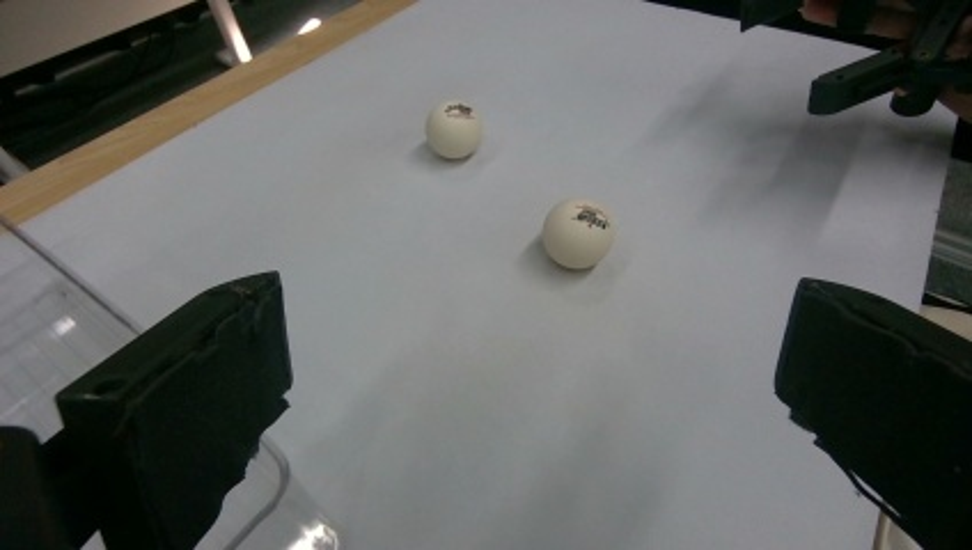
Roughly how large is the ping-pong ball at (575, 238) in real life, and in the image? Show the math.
True size ≈ 3.9 cm
Edges: (562, 265), (594, 202)
Size in the image = √((594 − 562)² + (265 − 202)²) = 71 px
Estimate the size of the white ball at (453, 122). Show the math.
True size ≈ 3.8 cm
Edges: (453, 101), (453, 159)
Size in the image = 159 − 101 = 58 px
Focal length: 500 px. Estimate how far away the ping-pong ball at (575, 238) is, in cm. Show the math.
Distance from the camera = focal length × true size / size in the image = 500 × 3.9 / 71 = 27.5 cm
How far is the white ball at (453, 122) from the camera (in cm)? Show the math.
Distance from the camera = focal length × true size / size in the image = 500 × 3.8 / 58 = 32.8 cm
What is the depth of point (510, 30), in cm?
49.6
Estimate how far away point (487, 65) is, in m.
0.453
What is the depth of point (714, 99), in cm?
40.4
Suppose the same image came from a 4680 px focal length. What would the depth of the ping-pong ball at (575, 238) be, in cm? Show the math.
Distance from the camera = focal length × true size / size in the image = 4680 × 3.9 / 71 = 257.1 cm
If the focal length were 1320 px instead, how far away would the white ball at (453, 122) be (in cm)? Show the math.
Distance from the camera = focal length × true size / size in the image = 1320 × 3.8 / 58 = 86.5 cm
